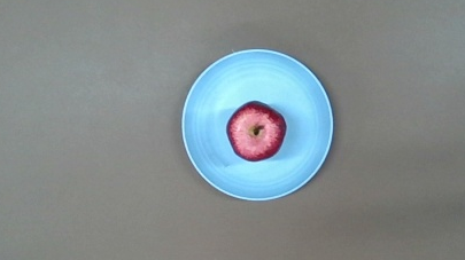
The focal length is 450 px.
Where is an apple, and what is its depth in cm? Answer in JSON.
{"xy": [257, 127], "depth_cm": 53.1}
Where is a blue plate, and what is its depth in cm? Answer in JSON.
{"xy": [263, 76], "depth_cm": 59.4}
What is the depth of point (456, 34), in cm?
58.3
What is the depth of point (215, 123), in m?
0.608
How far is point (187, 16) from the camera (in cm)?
59.2
